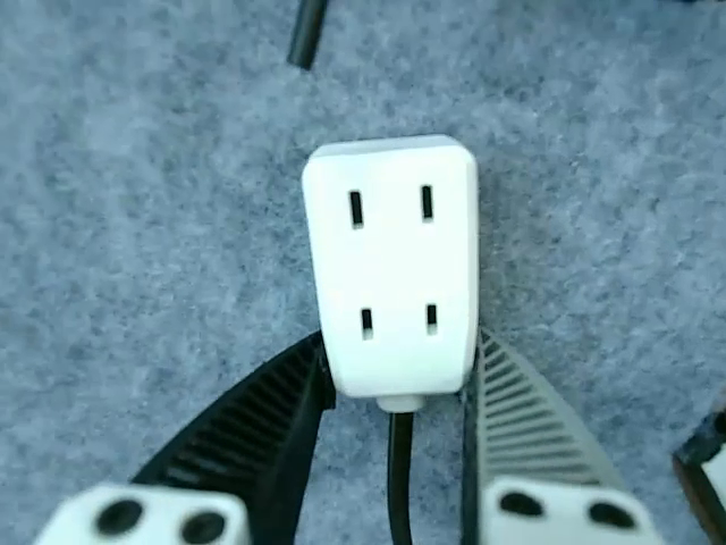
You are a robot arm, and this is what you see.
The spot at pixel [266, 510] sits 3.2 inches from the camera.
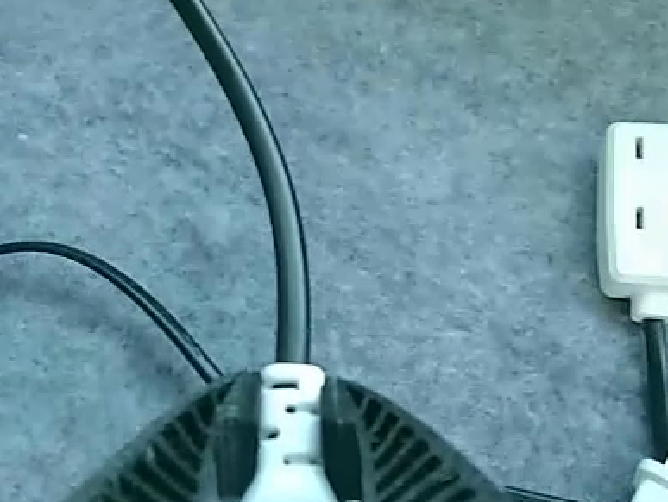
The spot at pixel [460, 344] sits 8.8 inches from the camera.
